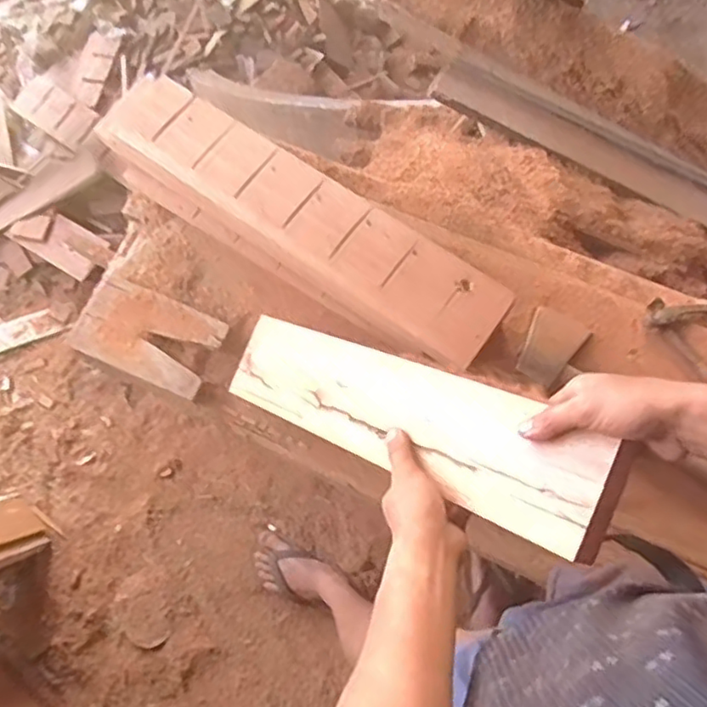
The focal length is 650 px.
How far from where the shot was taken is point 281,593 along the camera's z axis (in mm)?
1379

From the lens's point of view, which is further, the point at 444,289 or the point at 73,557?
the point at 73,557

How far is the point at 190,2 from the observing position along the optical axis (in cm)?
175.7

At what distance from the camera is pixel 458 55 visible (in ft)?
3.542

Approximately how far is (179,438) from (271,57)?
99.8cm

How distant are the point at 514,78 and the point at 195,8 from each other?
1082mm

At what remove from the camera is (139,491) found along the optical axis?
1475 millimetres

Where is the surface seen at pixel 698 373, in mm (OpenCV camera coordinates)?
(433, 25, 812)

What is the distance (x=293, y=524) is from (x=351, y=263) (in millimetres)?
810

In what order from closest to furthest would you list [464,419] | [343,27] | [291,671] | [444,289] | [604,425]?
[604,425] < [464,419] < [444,289] < [291,671] < [343,27]

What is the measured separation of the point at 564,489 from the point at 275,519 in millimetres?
1001

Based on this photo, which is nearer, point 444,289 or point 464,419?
point 464,419

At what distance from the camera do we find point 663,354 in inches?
32.33

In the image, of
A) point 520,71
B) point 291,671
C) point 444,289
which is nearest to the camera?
point 444,289

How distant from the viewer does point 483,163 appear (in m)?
0.997

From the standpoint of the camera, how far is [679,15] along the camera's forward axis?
1.868m

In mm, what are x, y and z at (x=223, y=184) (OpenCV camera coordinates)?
(-167, -218, 834)

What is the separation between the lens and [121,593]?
1400 mm

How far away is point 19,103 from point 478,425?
1.570 meters

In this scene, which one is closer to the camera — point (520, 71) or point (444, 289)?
point (444, 289)

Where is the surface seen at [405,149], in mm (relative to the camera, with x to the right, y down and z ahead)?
(85, -330, 1047)

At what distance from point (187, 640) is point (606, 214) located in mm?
1170

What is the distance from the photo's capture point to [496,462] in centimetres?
56.5
